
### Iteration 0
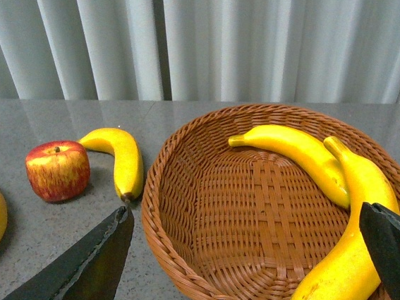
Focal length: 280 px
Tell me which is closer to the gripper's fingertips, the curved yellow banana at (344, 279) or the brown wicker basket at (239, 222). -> curved yellow banana

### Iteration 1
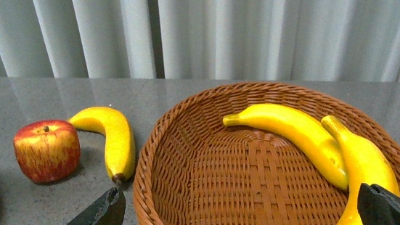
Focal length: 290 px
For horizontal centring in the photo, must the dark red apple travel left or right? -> right
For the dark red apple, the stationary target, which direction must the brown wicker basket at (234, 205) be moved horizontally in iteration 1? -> left
